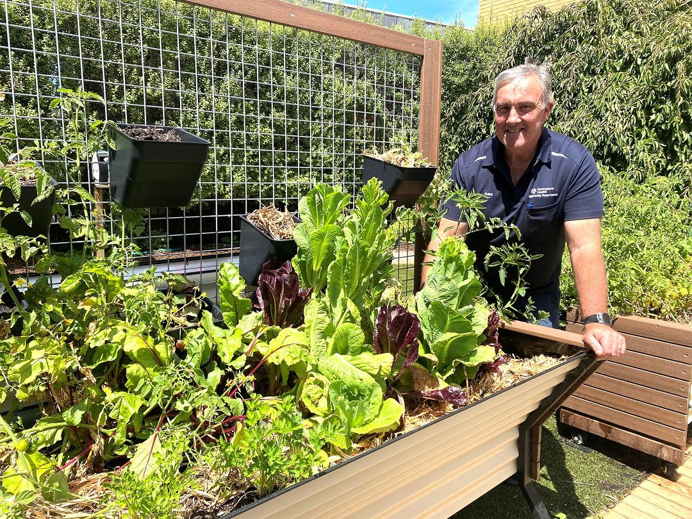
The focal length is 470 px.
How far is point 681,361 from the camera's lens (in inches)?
95.4

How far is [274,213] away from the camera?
66.0 inches

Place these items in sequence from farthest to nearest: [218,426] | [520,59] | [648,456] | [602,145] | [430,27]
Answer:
1. [430,27]
2. [520,59]
3. [602,145]
4. [648,456]
5. [218,426]

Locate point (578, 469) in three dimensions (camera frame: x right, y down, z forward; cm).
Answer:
(127, 115, 258)

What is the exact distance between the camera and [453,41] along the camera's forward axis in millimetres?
10430

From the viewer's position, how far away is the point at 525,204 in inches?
82.8

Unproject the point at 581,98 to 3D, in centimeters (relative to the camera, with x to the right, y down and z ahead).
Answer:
(320, -219, 645)

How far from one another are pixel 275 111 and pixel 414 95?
2.45 m

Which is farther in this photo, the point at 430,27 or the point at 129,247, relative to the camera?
the point at 430,27

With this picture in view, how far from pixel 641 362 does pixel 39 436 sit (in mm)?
2734

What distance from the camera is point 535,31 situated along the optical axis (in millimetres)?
7363

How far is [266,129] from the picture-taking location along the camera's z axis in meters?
1.90

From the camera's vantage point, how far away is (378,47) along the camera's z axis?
7.16 ft

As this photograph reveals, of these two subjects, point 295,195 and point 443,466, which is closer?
point 443,466

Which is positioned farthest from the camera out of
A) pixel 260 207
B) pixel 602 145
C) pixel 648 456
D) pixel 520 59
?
pixel 520 59

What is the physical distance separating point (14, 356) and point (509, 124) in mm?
1909

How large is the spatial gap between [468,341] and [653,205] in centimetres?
255

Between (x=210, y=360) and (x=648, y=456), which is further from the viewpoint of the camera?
(x=648, y=456)

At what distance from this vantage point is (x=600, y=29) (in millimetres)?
6430

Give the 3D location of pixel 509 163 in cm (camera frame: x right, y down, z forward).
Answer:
(76, -45, 221)

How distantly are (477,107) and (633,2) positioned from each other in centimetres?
245

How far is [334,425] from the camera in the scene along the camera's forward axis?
980 mm

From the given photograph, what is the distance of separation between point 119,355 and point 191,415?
0.71 feet
